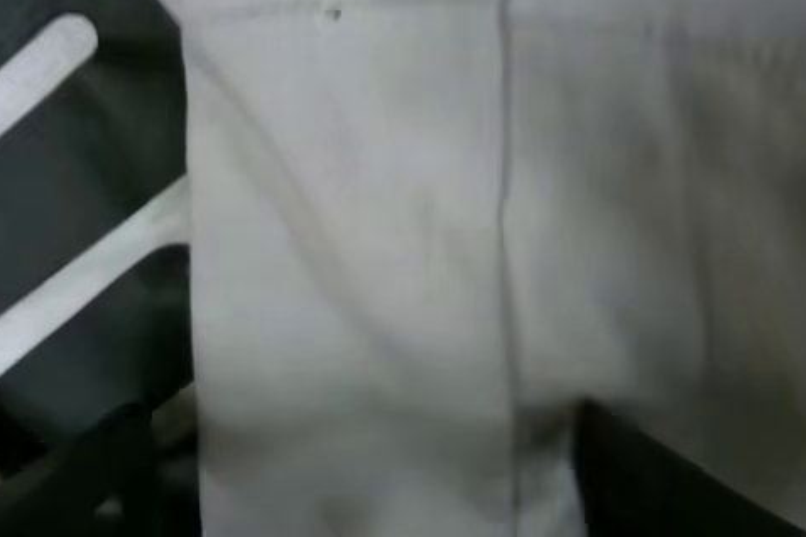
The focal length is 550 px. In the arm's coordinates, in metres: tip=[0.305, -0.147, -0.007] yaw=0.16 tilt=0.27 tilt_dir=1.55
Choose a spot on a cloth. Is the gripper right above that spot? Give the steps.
Cloth: at (546, 130)
Where the gripper would land: (364, 428)
Error right in the image ≈ 0.029 m
Error up in the image ≈ 0.051 m
Image right, in the arm's axes = (cos(yaw), sin(yaw)) = (cos(0.16), sin(0.16)) = (0.987, 0.159)
Image up, in the arm's axes = (-sin(yaw), cos(yaw)) = (-0.159, 0.987)
Move = error right * image right + error up * image up = 0.029 * (0.987, 0.159) + 0.051 * (-0.159, 0.987) = (0.021, 0.055) m
Target = tip + move = (0.305, -0.147) + (0.021, 0.055) = (0.326, -0.092) m
Distance to move = sqrt(0.021^2 + 0.055^2) = 0.059 m
Lined up (within 0.02 m)? 0.059 >= 0.02, so no
